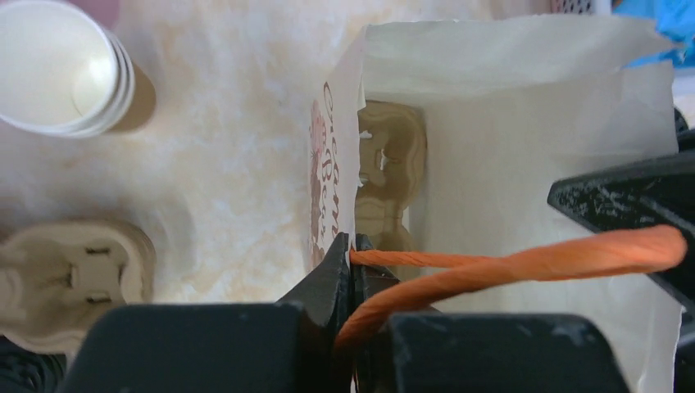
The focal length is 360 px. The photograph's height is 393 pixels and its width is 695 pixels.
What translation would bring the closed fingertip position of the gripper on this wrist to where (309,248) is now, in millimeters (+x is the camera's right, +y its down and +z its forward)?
(-48, 37, 237)

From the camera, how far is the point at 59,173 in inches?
13.45

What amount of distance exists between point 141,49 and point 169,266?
22.0 centimetres

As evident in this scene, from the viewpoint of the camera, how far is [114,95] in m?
0.248

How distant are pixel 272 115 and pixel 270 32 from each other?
87 mm

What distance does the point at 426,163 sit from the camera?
0.338 metres

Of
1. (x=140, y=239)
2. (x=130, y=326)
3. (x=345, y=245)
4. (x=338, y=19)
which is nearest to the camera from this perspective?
(x=130, y=326)

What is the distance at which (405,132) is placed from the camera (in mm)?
340

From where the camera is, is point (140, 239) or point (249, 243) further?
point (249, 243)

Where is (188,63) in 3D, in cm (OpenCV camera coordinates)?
(-16.7, -13.5, 35.6)

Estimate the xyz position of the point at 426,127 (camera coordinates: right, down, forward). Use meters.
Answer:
(0.068, -0.064, 0.329)

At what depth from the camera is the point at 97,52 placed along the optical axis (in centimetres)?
30.0

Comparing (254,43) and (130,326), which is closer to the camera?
(130,326)

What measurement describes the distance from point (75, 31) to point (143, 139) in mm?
112

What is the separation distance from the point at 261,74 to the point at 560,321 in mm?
381

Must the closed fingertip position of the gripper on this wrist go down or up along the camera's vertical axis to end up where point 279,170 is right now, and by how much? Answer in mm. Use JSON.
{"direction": "up", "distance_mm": 47}

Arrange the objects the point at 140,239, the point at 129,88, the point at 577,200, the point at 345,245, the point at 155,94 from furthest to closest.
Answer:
the point at 155,94 → the point at 140,239 → the point at 129,88 → the point at 577,200 → the point at 345,245

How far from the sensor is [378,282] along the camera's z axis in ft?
0.306

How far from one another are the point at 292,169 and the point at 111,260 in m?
0.191

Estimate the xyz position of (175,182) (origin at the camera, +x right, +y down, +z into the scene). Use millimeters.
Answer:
(-182, -15, 360)

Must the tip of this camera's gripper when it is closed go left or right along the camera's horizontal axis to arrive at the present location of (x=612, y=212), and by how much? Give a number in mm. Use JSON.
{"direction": "right", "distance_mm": 99}

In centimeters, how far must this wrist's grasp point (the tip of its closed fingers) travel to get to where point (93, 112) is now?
21.6

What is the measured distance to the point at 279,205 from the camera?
37.9 cm

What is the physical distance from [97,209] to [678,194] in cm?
43.0

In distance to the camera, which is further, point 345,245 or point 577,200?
point 577,200

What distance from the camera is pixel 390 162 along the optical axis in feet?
1.151

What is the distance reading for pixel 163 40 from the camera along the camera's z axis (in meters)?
0.351
